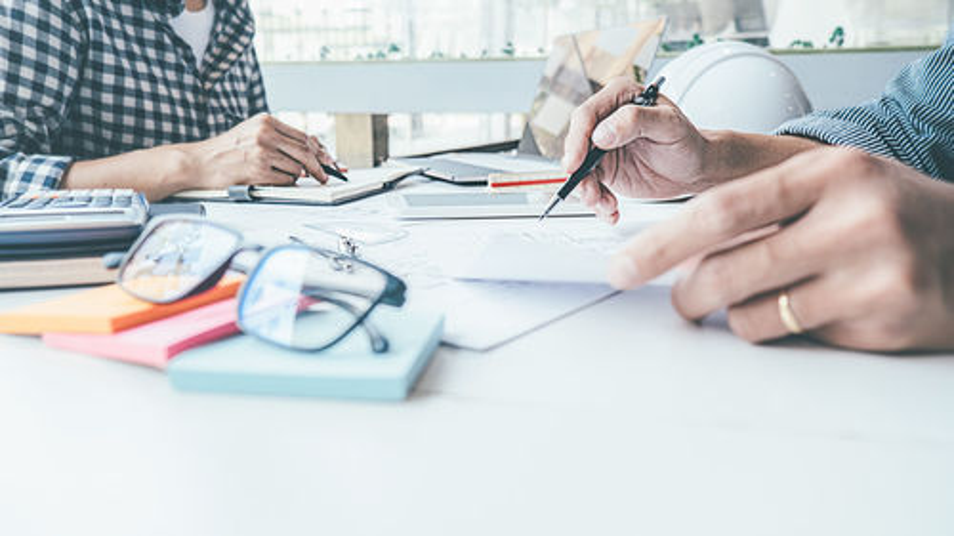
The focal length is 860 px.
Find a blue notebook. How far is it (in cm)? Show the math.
Pixel: (317, 367)
Opposite edges: (170, 378), (434, 351)
Span in the image = sqrt((434 - 170)^2 + (378 - 351)^2) = 265 px
Physical span: about 12.3 cm
Distance from the camera = focal length * physical span / span in the image = 860 * 12.3 / 265 = 39.9 cm
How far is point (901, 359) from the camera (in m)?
0.424
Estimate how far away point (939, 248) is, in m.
0.410
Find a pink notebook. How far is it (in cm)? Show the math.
Pixel: (155, 336)
Opposite edges: (48, 346), (233, 323)
Span in the image = sqrt((233 - 48)^2 + (346 - 323)^2) = 186 px
Physical span: about 9.3 cm
Distance from the camera = focal length * physical span / span in the image = 860 * 9.3 / 186 = 43.0 cm
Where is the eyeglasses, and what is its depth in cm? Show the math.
Pixel: (268, 290)
Opposite edges: (130, 252), (397, 306)
Span in the image = sqrt((397 - 130)^2 + (306 - 252)^2) = 272 px
Physical span: about 14.3 cm
Distance from the camera = focal length * physical span / span in the image = 860 * 14.3 / 272 = 45.2 cm
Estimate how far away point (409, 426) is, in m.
0.372
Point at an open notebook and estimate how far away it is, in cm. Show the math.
Pixel: (311, 189)
Opposite edges: (176, 197), (418, 170)
Span in the image = sqrt((418 - 176)^2 + (197 - 170)^2) = 244 px
Physical span: about 25.3 cm
Distance from the camera = focal length * physical span / span in the image = 860 * 25.3 / 244 = 89.2 cm
